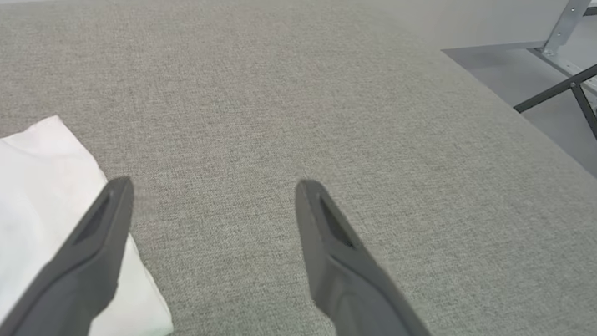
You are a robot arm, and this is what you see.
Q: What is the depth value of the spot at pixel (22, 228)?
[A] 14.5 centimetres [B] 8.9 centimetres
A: A
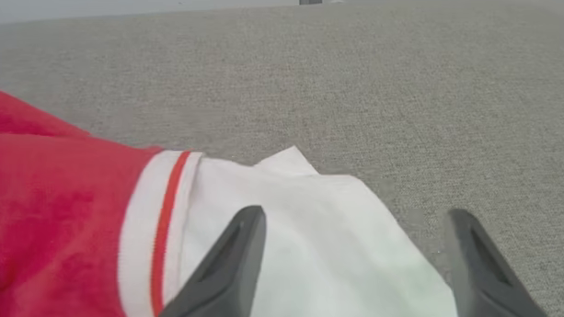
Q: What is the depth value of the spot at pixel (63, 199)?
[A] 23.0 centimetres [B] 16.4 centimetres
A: B
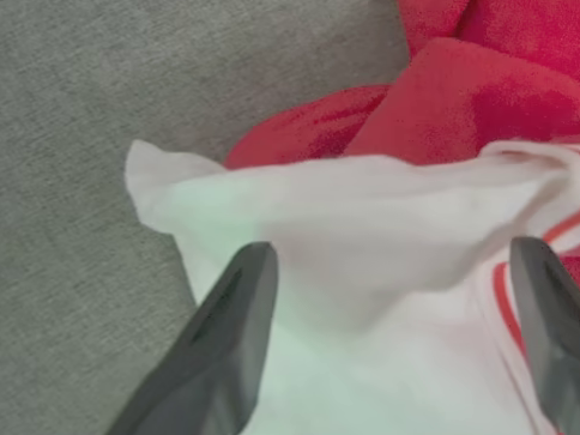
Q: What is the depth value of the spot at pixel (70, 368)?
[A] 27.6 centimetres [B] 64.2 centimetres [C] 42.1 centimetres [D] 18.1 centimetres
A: D
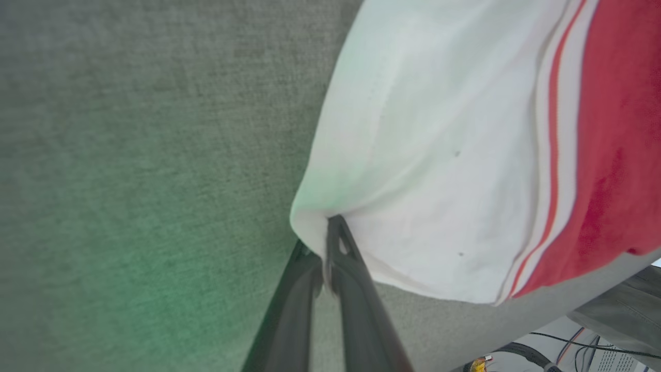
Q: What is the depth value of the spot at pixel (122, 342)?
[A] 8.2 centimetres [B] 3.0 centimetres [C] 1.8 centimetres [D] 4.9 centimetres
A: A
